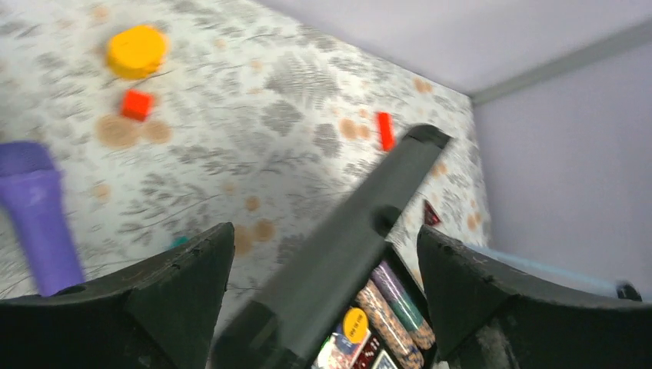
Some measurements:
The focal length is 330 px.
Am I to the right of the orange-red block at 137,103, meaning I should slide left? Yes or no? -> yes
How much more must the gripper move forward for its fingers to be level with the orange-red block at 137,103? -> ~8.4 inches
